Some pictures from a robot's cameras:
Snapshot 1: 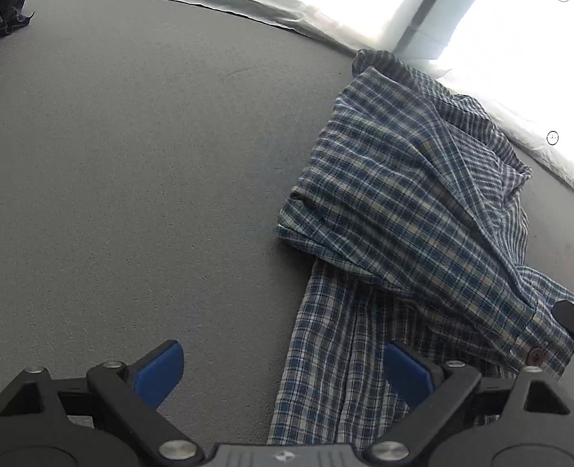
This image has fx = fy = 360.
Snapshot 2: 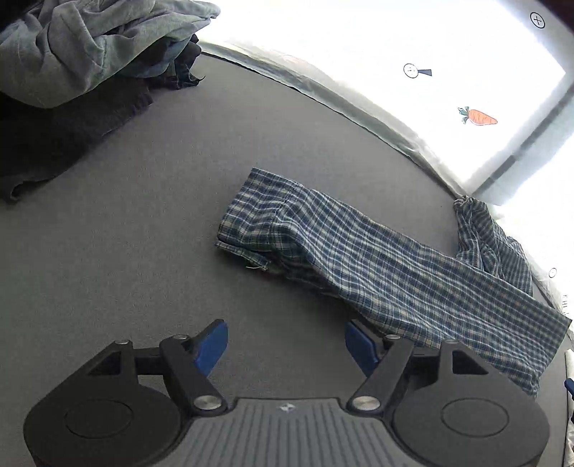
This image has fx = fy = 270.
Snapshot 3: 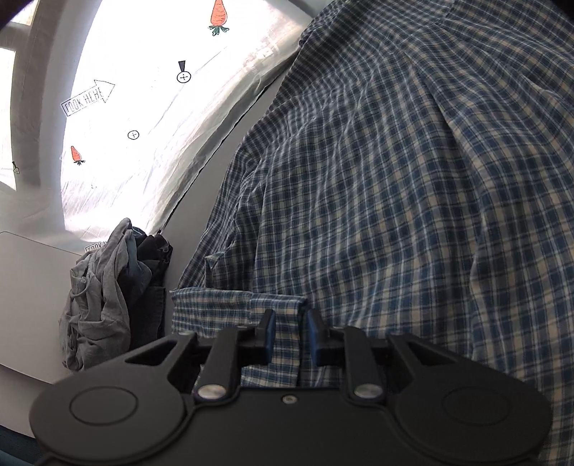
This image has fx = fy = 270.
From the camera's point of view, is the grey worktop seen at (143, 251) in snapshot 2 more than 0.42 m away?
No
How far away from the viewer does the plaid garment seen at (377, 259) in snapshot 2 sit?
0.235 m
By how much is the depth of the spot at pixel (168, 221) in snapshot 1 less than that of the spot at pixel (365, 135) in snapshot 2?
0.177 m
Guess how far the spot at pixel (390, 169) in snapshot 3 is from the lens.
0.149 m
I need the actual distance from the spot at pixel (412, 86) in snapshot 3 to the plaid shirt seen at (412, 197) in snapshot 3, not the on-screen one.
0.086 m
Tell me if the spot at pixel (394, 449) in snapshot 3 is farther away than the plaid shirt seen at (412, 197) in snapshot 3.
No
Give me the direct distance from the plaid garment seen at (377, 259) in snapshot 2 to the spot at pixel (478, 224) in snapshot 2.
0.230 m
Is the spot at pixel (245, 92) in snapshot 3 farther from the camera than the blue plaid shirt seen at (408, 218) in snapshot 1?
Yes
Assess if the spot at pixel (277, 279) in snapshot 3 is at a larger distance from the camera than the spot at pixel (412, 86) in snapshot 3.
Yes
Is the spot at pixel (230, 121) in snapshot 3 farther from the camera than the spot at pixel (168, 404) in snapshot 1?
Yes
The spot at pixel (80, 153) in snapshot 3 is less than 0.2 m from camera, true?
No
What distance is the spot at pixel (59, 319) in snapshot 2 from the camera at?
0.136 m
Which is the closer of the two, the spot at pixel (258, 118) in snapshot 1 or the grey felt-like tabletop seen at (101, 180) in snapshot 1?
The grey felt-like tabletop seen at (101, 180) in snapshot 1
